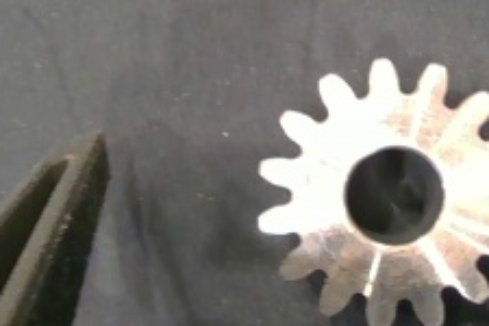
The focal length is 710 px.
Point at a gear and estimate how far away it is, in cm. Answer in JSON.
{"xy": [400, 194], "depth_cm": 13.2}
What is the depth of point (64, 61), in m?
0.14
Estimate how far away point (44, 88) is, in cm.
13.8
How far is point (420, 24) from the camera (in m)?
0.13
